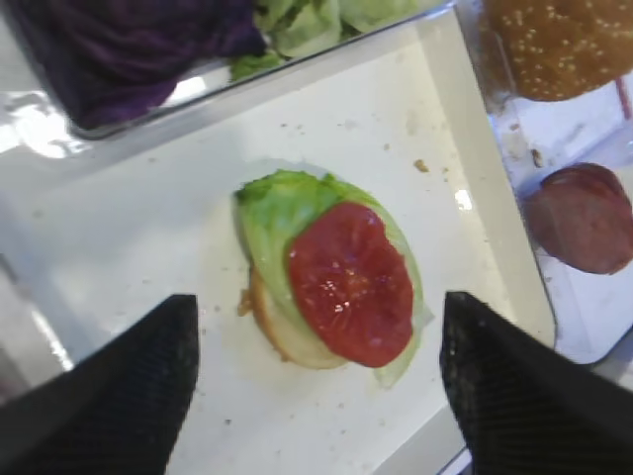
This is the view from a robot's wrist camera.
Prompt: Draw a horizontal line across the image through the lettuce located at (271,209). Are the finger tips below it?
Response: yes

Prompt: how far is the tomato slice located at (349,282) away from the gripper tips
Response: 4.1 in

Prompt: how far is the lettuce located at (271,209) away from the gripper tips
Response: 4.1 in

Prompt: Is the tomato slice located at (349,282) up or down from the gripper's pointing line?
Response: down

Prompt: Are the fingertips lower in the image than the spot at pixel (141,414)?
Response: no

